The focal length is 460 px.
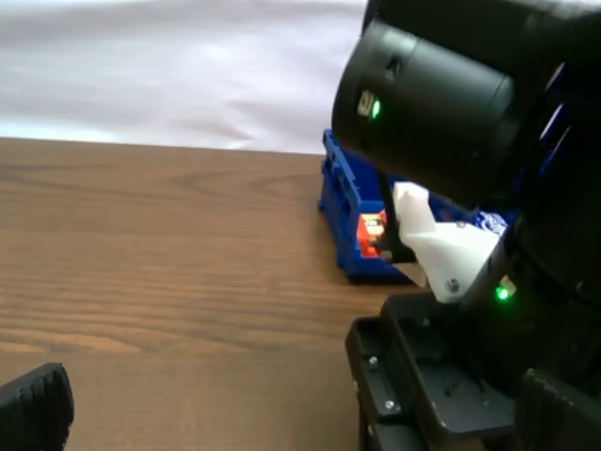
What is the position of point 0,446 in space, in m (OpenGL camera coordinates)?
(-0.052, -0.038, -0.077)

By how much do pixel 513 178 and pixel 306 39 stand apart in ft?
1.478

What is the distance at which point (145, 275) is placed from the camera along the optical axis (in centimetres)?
37.8

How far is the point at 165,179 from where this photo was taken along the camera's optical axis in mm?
521

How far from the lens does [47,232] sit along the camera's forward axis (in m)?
0.411

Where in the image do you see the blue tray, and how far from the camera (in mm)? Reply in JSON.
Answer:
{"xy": [344, 211], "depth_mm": 400}

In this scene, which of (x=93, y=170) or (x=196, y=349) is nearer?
(x=196, y=349)

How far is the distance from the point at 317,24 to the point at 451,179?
17.63 inches

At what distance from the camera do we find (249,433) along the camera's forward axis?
0.883ft

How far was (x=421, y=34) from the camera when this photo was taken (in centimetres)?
14.0

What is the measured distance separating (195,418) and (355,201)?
7.88 inches

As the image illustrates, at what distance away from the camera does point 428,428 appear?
169mm

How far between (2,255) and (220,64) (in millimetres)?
317

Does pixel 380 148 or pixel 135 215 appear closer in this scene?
pixel 380 148

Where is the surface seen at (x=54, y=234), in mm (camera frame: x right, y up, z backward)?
(-224, -8, -410)

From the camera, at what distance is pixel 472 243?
0.219 meters

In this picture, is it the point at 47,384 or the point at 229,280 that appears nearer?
the point at 47,384

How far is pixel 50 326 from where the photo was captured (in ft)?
1.043
